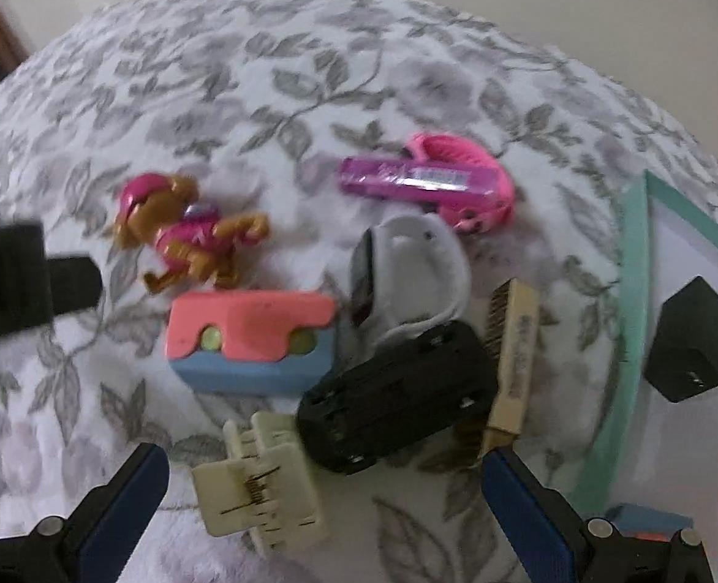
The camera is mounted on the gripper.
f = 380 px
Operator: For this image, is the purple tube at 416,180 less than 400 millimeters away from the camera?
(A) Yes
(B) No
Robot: (A)
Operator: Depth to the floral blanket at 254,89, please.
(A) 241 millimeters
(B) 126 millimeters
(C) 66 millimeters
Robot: (A)
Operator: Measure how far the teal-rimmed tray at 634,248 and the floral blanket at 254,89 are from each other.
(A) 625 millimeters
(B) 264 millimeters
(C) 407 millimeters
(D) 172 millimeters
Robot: (B)
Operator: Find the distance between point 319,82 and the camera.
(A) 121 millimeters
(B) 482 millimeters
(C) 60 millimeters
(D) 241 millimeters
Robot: (D)
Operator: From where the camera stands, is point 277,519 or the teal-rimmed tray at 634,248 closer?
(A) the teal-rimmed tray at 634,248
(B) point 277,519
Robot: (B)
